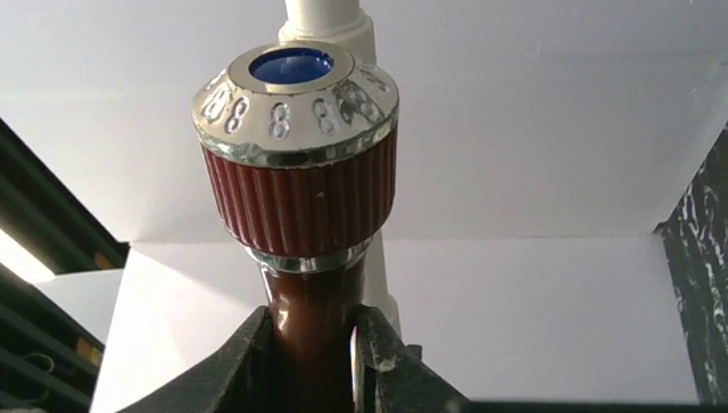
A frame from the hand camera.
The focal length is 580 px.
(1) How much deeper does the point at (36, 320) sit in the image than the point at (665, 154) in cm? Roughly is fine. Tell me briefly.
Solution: Measured from the camera, the point at (36, 320) sits behind the point at (665, 154) by 171 centimeters.
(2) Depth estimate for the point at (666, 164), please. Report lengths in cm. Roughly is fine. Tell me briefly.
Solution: The depth of the point at (666, 164) is 80 centimeters.
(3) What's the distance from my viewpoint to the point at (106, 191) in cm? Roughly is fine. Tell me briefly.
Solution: From where the picture was taken, the point at (106, 191) is about 95 centimeters away.
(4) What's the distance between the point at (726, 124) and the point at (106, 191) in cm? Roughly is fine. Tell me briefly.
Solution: From the point at (726, 124) to the point at (106, 191) it is 90 centimeters.
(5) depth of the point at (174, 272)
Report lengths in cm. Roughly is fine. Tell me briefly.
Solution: The point at (174, 272) has a depth from the camera of 105 centimeters.
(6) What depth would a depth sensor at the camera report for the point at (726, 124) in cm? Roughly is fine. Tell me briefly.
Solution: The point at (726, 124) is at a depth of 71 centimeters.
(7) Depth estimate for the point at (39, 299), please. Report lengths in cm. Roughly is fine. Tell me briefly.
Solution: The distance from the camera to the point at (39, 299) is 250 centimeters.
